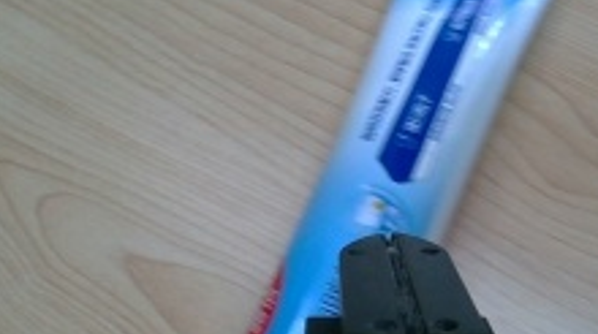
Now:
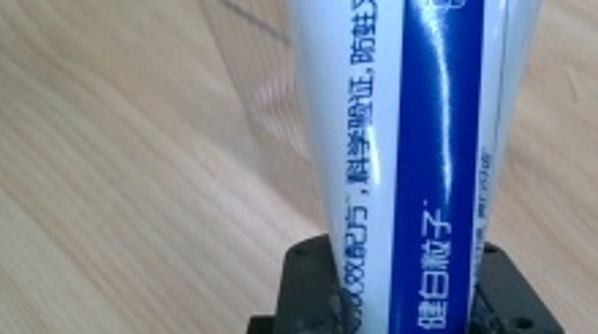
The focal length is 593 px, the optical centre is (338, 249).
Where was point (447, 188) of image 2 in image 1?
moved
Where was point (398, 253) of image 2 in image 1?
moved
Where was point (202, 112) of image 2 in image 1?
out of view
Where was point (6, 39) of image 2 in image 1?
out of view
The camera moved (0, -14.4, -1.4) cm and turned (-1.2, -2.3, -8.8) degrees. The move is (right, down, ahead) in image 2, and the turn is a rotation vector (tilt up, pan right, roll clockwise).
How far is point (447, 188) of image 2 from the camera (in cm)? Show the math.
Same point in image 1: it moved, so can't triangulate
Depth ≈ 7.5 cm
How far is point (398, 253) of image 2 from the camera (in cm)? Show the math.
Same point in image 1: it moved, so can't triangulate
Depth ≈ 7.8 cm
